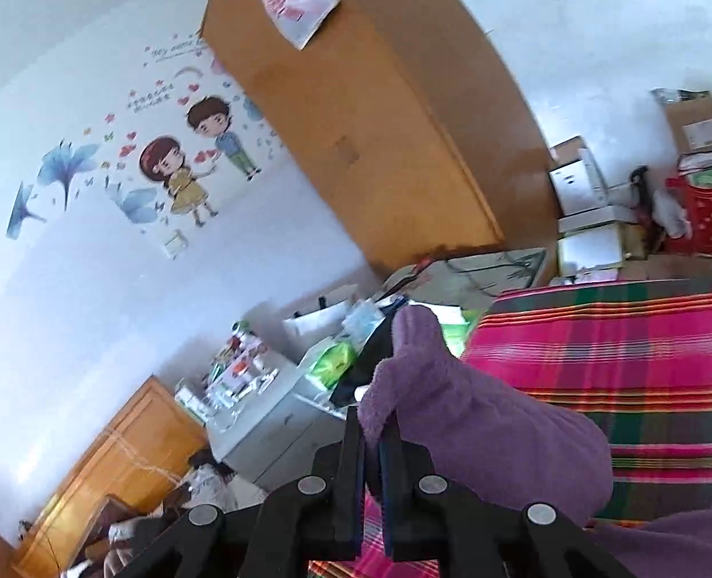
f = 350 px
In the depth comparison of the spot at <87, 243> and the spot at <562, 367>, the closer one is the spot at <562, 367>.
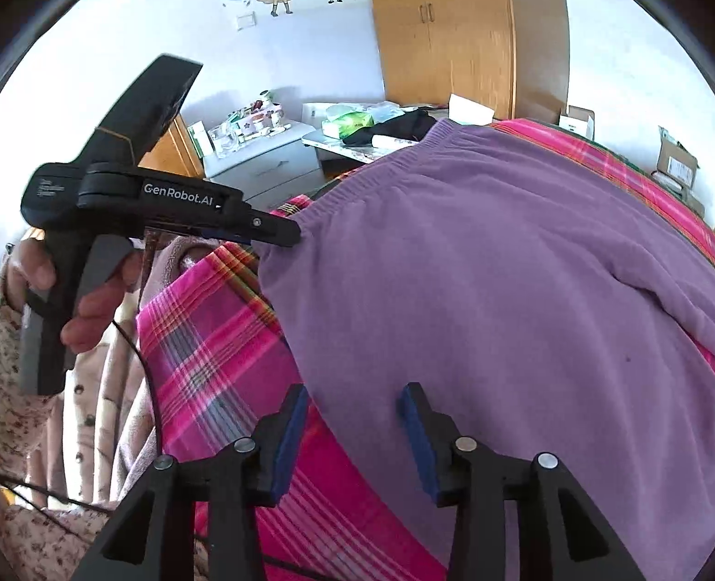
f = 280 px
In the depth comparison of the spot at <502, 139> and the spot at <293, 368>, the closer one is the spot at <293, 368>.
